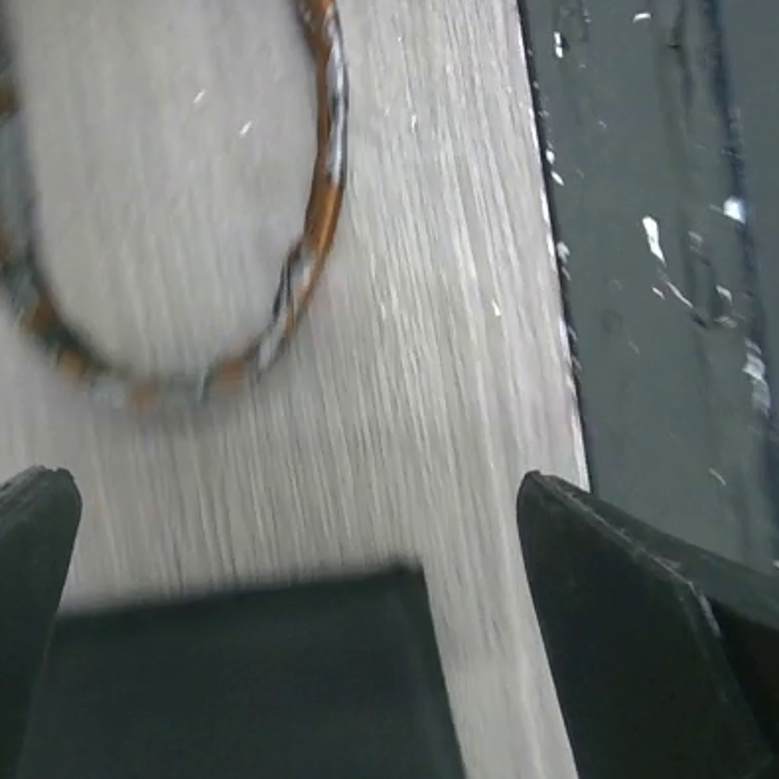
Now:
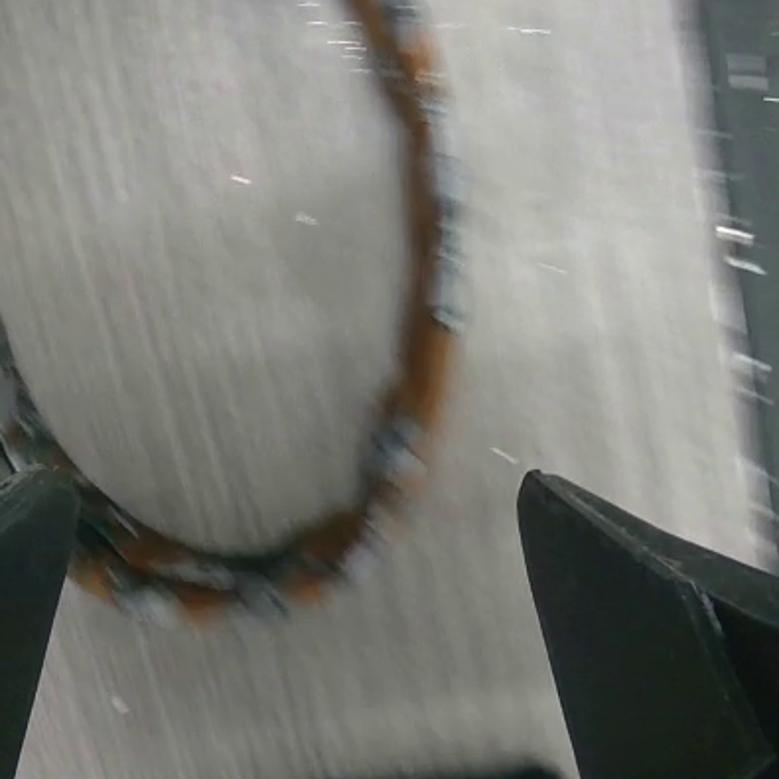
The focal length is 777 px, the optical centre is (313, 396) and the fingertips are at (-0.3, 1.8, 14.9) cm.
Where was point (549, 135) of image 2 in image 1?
[420, 76]
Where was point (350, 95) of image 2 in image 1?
[279, 41]
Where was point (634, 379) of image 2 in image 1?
[479, 258]
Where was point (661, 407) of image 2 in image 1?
[499, 280]
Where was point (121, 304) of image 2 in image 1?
[104, 181]
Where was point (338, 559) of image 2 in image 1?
[253, 384]
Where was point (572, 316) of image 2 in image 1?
[432, 207]
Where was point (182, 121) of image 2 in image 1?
[159, 53]
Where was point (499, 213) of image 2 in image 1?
[380, 128]
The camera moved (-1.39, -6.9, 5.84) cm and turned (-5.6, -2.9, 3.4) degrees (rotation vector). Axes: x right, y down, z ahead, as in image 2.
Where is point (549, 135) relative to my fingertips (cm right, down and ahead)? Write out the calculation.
Match in image 1: (420, 76)
Lens distortion: small
With the camera's turn undone = (420, 76) rotated by (5.6, 2.9, -3.4) degrees = (444, -27)
Disparity in y = -27 - 135 = -162 px
Pixels from centre = -27 - 396 = -423 px
Depth = (focal length × move down - pixels from centre × move ahead) / disparity = (777 × (-6.9) - (-423) × 5.84) / (-162) = (-5361.3 - (-2470.32)) / (-162) = -2890.98 / (-162) = 17.8 cm
Right of the camera = (x - centre x) × depth / focal length = (549 - 313) × 17.8 / 777 = 5.4 cm
Down from the camera = (y - centre y) × depth / focal length = (135 - 396) × 17.8 / 777 = -6.0 cm
From the fingertips = (right, down, depth) - fingertips = (5.4, -6.0, 17.8) - (-0.3, 1.8, 14.9) = (5.7, -7.8, 2.9) cm
If I closed now, would that point be between the fingertips? no
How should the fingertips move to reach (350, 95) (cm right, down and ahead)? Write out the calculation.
Match in image 1: (279, 41)
Lens distortion: small
With the camera's turn undone = (279, 41) rotated by (5.6, 2.9, -3.4) degrees = (293, -53)
Disparity in y = -53 - 95 = -148 px
Pixels from centre = -53 - 396 = -449 px
Depth = (focal length × move down - pixels from centre × move ahead) / disparity = (777 × (-6.9) - (-449) × 5.84) / (-148) = (-5361.3 - (-2622.16)) / (-148) = -2739.14 / (-148) = 18.5 cm
Right of the camera = (x - centre x) × depth / focal length = (350 - 313) × 18.5 / 777 = 0.9 cm
Down from the camera = (y - centre y) × depth / focal length = (95 - 396) × 18.5 / 777 = -7.2 cm
From the fingertips = (right, down, depth) - fingertips = (0.9, -7.2, 18.5) - (-0.3, 1.8, 14.9) = (1.2, -9.0, 3.6) cm
If I closed now, would that point be between the fingertips? no
